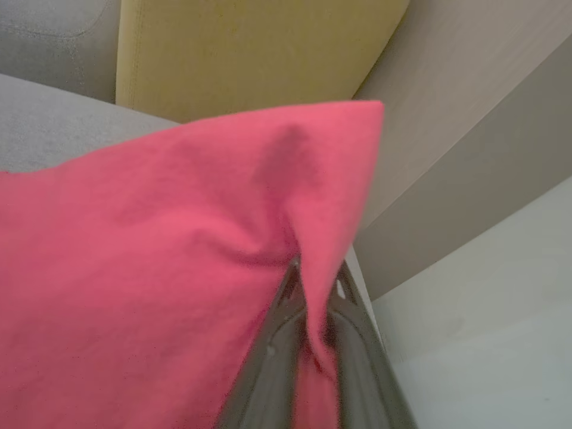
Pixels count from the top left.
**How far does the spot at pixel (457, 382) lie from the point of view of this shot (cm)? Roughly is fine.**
46

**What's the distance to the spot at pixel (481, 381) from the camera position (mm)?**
424

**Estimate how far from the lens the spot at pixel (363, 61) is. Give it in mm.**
391

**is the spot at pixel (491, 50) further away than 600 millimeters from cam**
No.

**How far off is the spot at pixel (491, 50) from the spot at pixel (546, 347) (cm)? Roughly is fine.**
39

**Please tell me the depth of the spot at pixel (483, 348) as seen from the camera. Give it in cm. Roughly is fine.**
43

